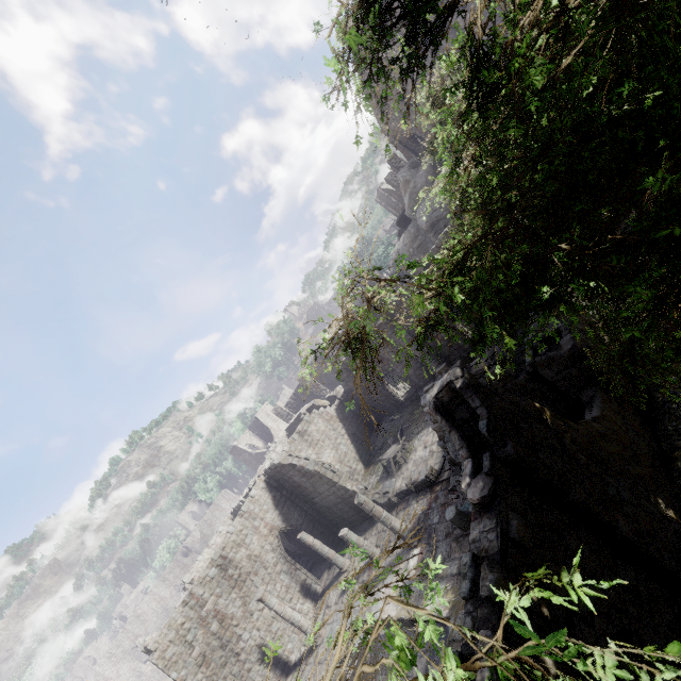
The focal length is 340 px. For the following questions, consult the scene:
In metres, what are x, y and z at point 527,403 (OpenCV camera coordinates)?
(4.40, 1.49, 8.02)

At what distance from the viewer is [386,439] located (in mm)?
26406

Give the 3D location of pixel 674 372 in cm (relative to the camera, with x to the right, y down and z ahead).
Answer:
(471, 46, 481)

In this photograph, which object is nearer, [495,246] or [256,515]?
[495,246]

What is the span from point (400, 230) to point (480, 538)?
4202cm

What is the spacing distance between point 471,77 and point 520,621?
6280 millimetres

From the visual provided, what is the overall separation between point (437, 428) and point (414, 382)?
11989 mm

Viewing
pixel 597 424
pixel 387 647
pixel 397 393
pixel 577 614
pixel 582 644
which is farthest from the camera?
pixel 397 393

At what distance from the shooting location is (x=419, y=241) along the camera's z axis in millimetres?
32094

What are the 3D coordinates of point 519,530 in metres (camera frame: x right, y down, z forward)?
(2.85, 3.02, 5.41)

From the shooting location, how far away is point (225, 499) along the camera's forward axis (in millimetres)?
65062

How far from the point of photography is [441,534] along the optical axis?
14.2m

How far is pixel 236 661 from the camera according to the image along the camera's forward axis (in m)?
17.5

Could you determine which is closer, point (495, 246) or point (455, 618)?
point (495, 246)

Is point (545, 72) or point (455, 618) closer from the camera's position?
point (545, 72)

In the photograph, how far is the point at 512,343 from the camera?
259 centimetres

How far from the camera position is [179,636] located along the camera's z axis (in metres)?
16.8

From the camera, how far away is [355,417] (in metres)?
30.6

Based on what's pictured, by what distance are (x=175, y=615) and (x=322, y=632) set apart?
25.0ft

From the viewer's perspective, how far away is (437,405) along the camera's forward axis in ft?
25.1

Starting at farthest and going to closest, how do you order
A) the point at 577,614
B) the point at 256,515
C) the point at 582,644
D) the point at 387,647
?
the point at 256,515 → the point at 577,614 → the point at 387,647 → the point at 582,644

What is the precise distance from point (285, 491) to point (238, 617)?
278 inches

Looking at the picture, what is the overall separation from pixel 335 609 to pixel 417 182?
103ft
